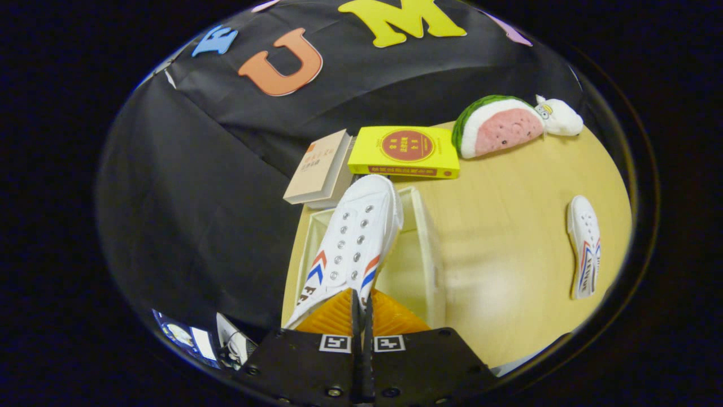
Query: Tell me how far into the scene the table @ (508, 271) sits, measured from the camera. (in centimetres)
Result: Roughly 22.7 centimetres
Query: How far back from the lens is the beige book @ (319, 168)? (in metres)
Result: Roughly 0.470 metres
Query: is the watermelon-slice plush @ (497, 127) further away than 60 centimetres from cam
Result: Nope
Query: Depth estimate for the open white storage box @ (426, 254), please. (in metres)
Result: Roughly 0.186 metres
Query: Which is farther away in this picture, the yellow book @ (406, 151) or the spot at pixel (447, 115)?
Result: The spot at pixel (447, 115)
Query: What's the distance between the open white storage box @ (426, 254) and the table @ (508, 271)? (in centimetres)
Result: Roughly 20.3 centimetres
